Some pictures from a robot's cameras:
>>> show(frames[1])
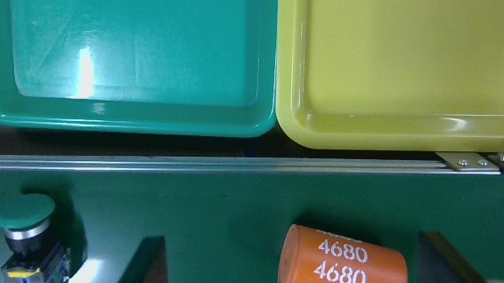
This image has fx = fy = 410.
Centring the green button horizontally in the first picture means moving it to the right.
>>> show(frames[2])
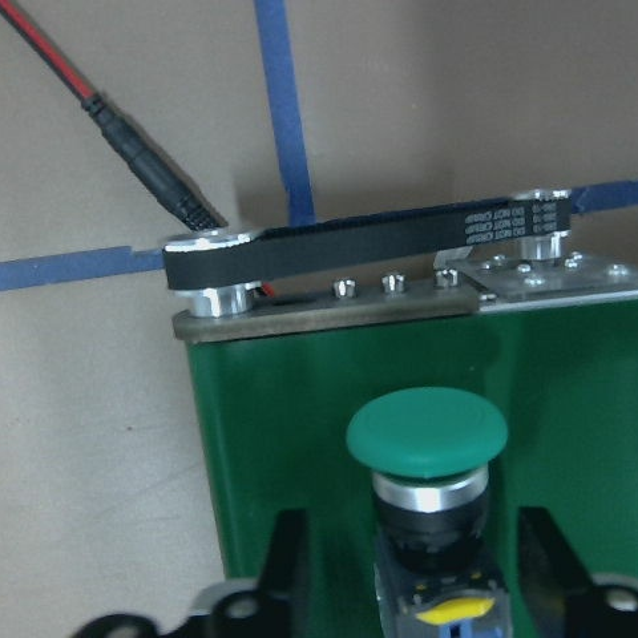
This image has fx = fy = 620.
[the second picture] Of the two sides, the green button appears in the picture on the right.
